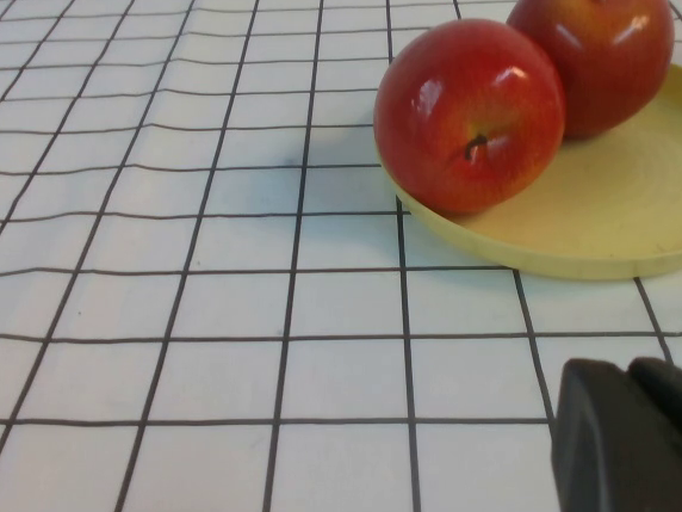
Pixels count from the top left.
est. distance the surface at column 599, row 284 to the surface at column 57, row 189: 0.269 metres
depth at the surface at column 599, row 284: 0.302 metres
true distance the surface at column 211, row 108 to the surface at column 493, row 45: 0.195 metres
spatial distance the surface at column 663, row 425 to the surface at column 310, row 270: 0.235 metres
